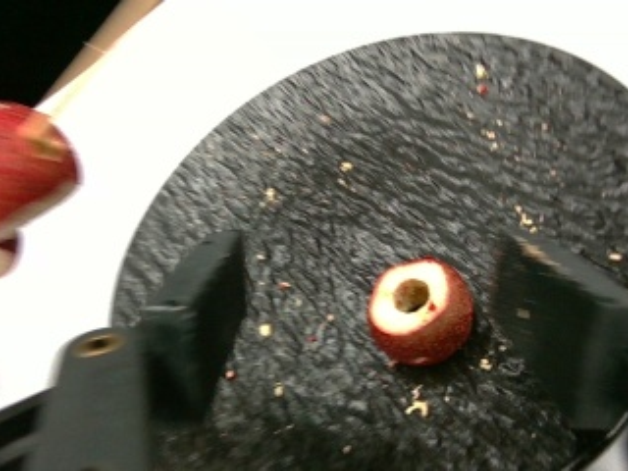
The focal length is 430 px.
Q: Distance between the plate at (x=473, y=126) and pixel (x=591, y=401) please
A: Roughly 12.6 centimetres.
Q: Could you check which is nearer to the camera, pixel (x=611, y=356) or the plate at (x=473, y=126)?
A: Pixel (x=611, y=356).
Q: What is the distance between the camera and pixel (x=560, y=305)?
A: Roughly 7.0 centimetres.
